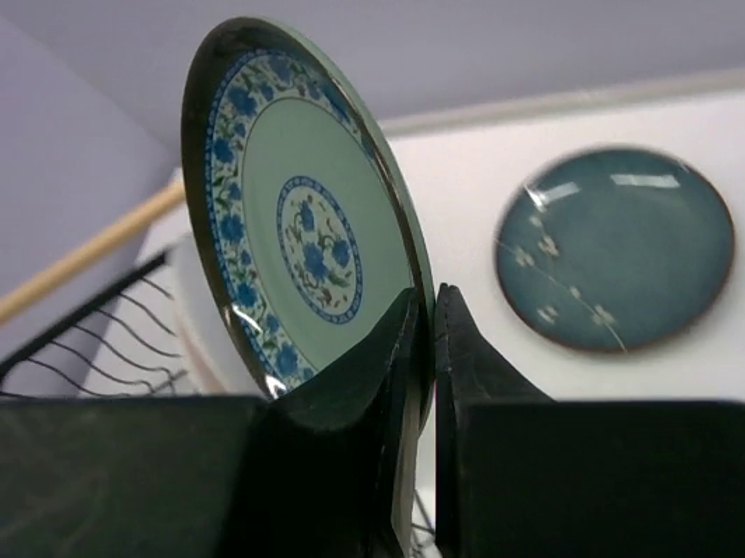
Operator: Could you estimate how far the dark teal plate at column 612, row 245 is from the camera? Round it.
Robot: Roughly 21 inches
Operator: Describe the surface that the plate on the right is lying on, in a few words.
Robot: a plain white surface
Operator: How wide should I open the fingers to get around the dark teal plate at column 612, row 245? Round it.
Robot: Roughly 8 inches
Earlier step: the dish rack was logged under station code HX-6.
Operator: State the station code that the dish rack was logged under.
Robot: station code HX-6
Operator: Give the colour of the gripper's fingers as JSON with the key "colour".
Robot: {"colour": "black"}
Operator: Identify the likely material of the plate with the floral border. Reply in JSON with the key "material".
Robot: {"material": "ceramic"}
